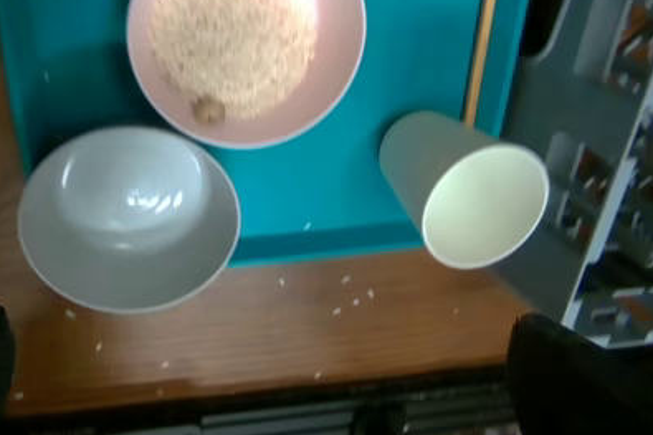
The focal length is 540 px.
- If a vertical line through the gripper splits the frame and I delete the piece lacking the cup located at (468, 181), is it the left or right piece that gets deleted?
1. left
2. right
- 1
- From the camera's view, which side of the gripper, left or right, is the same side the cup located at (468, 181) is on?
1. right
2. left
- 1
